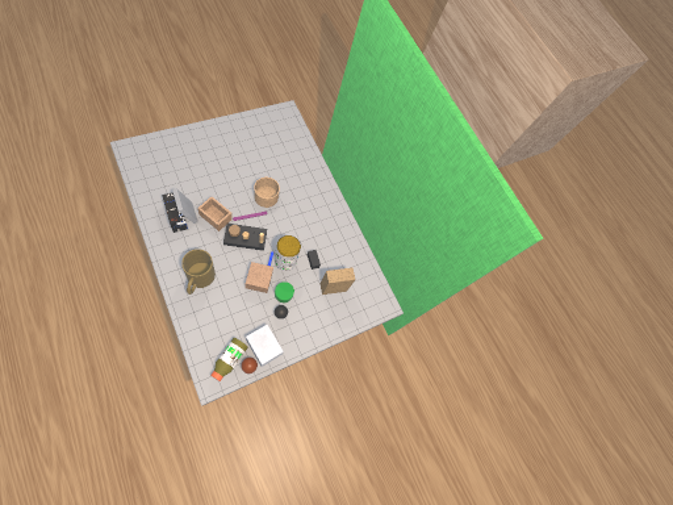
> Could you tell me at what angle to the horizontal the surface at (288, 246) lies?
~1°
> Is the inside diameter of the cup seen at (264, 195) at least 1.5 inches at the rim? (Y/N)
Y
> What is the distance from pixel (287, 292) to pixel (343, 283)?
~6.5 inches
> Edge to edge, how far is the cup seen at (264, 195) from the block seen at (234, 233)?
~3.2 inches
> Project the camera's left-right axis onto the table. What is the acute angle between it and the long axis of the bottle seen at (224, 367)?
~59°
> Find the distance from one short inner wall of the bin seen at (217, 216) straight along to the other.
~2.7 inches
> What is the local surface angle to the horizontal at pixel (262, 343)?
~0°
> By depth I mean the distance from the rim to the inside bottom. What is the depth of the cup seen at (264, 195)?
~1.9 inches
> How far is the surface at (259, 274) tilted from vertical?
~90°
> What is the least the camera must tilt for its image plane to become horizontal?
~25°
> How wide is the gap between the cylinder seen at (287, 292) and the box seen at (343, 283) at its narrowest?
~3.3 inches
